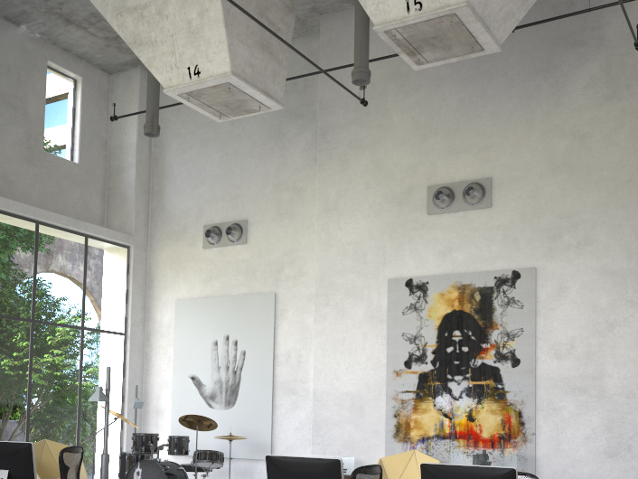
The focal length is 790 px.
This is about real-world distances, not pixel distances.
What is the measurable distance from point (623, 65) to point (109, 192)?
9826 millimetres

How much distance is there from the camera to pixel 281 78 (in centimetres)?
1124

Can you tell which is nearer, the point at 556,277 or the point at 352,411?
the point at 556,277

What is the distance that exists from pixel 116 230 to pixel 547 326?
8.87 metres

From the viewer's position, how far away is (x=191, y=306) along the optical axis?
15302mm

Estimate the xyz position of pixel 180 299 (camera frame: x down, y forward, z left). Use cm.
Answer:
(117, 1552, 272)

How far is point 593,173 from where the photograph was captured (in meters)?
11.6

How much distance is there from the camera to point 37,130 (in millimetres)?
15108

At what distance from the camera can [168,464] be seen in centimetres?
1260

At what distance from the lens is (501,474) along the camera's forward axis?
533cm

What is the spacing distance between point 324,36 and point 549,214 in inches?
206

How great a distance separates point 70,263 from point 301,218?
3133 centimetres

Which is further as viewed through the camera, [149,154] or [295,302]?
[149,154]

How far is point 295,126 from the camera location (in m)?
14.9

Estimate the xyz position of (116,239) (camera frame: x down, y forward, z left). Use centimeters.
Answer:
(0, 1542, 391)

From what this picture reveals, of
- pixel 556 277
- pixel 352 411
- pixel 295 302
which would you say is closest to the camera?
pixel 556 277

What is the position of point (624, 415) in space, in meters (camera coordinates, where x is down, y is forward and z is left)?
(2.36, 10.59, -4.14)

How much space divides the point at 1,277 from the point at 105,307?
4706 millimetres

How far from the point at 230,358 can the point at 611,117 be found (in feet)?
24.7

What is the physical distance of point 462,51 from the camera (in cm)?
978

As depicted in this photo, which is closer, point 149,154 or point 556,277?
point 556,277

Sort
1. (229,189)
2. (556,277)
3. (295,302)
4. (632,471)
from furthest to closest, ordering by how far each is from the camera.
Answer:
(229,189)
(295,302)
(556,277)
(632,471)

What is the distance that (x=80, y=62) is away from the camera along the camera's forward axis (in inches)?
642
